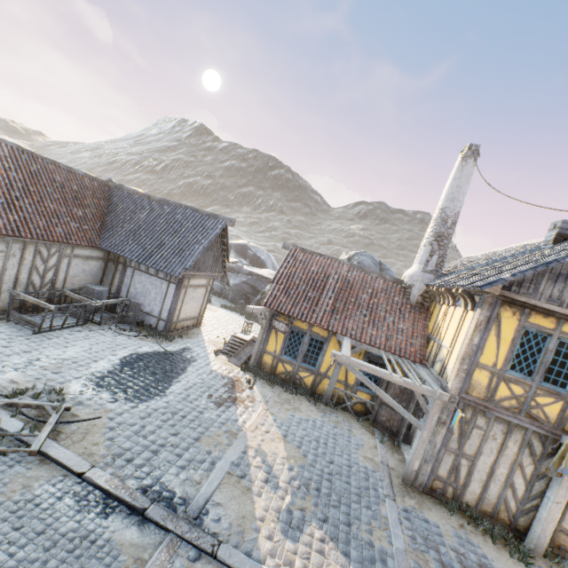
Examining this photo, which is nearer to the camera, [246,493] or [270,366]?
[246,493]

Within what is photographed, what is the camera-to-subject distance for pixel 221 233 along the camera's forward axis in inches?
575

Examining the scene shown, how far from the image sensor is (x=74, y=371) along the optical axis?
27.5 feet

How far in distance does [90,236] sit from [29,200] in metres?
2.38

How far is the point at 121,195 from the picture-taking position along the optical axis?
49.5 feet

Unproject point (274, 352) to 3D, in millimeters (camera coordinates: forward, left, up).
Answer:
(12195, 400, -2954)

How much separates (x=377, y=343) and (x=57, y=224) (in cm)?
1348

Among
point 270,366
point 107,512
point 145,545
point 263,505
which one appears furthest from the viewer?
point 270,366

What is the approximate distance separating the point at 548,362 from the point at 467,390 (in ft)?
6.77

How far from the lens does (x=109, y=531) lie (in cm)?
464

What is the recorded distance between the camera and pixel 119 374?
29.3 feet

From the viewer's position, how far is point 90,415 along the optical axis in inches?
271

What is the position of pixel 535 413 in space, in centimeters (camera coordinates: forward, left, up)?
(739, -655, -336)

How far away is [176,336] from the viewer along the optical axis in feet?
44.0

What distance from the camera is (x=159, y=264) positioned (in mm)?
12266

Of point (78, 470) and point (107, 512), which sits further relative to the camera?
point (78, 470)

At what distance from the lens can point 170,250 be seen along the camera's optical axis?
12734 millimetres

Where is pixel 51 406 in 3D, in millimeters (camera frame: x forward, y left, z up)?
(6590, 5406, -2852)

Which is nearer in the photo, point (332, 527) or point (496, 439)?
point (332, 527)

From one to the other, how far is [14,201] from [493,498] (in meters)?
17.8

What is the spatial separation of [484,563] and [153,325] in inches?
524

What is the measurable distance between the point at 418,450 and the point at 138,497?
7.14 m

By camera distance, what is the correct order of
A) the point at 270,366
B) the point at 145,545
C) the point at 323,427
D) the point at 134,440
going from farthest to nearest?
the point at 270,366 → the point at 323,427 → the point at 134,440 → the point at 145,545
